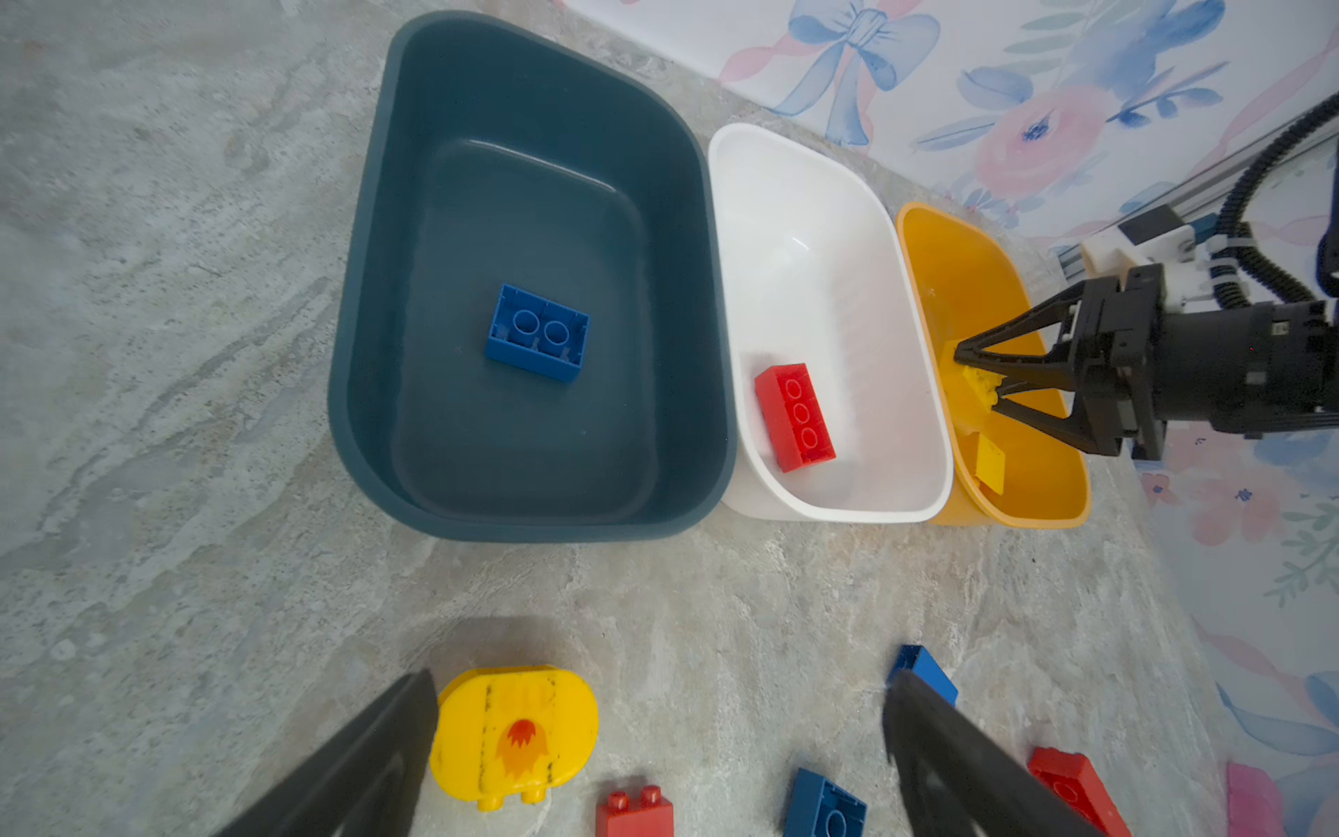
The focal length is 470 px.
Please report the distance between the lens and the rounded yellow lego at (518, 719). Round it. 18 centimetres
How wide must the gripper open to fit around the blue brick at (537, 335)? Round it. 5 centimetres
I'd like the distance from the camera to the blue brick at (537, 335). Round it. 25 centimetres
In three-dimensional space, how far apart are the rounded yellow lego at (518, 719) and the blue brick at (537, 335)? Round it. 16 centimetres
